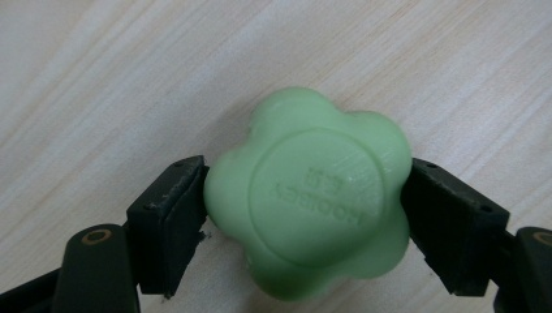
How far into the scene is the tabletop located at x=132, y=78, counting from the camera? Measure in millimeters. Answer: 114 mm
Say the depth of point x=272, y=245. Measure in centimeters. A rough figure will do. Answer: 7 cm
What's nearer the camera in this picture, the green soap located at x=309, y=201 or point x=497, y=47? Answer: the green soap located at x=309, y=201
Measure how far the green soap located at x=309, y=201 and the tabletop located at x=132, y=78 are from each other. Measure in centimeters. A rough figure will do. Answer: 9 cm
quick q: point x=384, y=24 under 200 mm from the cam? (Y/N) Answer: Y
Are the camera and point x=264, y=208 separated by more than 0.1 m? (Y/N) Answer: N
